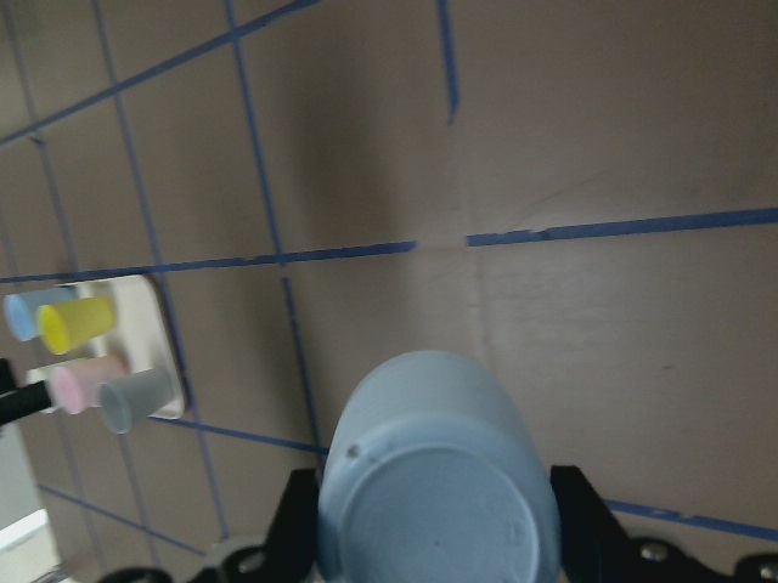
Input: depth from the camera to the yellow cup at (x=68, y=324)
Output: 0.723 m
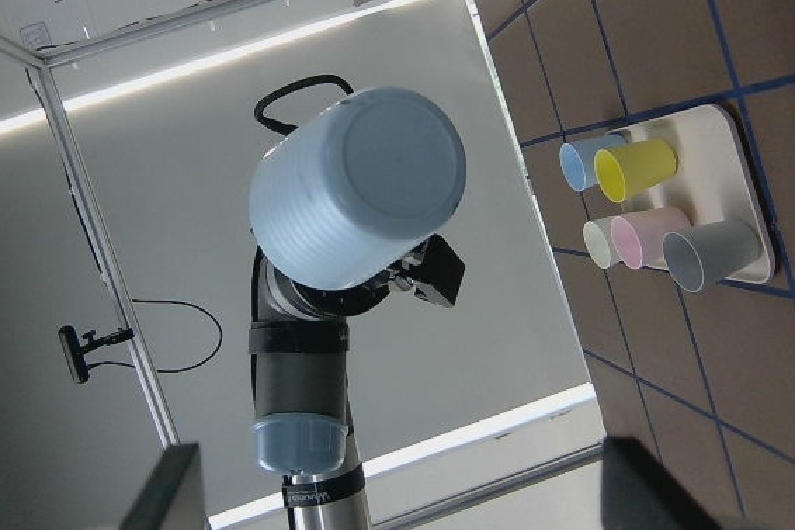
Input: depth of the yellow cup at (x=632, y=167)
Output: 0.860 m
